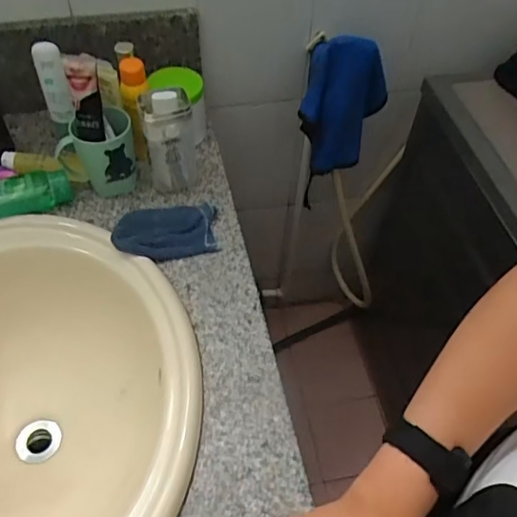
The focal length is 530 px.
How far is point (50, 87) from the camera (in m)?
0.746
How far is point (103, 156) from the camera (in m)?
0.737
